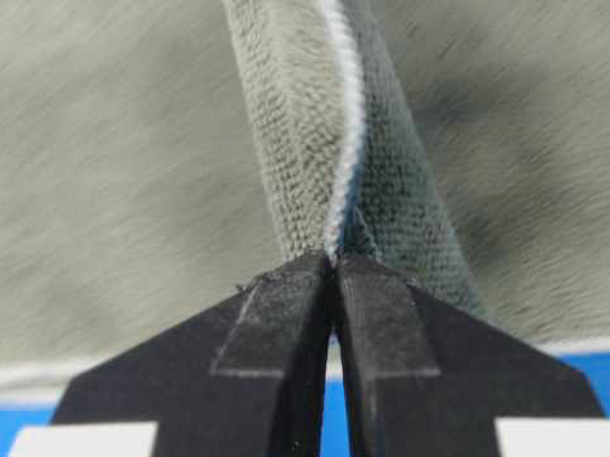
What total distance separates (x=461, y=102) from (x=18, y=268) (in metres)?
0.132

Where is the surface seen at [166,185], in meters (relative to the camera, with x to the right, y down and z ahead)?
(-0.039, -0.012, 0.237)

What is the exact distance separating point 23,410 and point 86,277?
42 mm

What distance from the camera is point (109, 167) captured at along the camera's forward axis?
238mm

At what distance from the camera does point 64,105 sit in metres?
0.241

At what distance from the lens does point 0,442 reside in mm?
239

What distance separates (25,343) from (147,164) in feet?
0.201

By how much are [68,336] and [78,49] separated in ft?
0.268

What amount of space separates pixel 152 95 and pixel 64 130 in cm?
2.7

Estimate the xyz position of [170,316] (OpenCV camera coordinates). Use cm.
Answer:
(-3.7, 2.4, 23.2)

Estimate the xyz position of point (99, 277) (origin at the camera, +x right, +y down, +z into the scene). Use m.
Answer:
(-0.057, 0.014, 0.236)

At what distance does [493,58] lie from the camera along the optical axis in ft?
0.730

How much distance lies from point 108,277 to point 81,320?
0.047 feet

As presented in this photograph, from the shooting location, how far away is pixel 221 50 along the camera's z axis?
0.238m

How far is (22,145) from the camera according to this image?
0.792ft

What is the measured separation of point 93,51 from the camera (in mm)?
241

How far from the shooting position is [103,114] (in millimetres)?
240

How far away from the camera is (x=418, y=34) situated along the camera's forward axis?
0.736 feet
